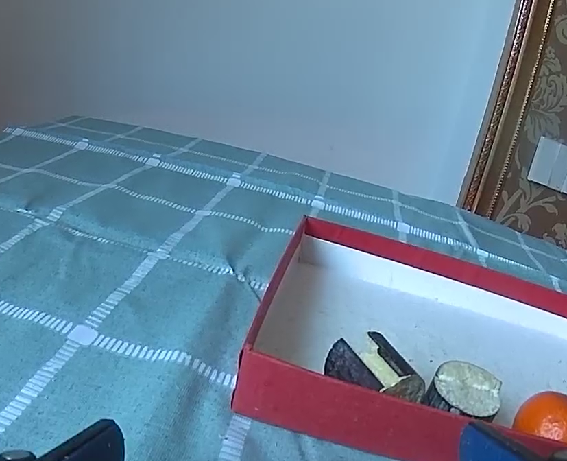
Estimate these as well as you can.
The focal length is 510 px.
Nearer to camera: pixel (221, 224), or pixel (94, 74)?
pixel (221, 224)
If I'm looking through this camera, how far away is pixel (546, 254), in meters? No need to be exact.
0.60 m
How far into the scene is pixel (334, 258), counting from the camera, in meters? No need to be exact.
0.37 m
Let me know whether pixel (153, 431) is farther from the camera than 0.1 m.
yes
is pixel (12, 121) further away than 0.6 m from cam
yes
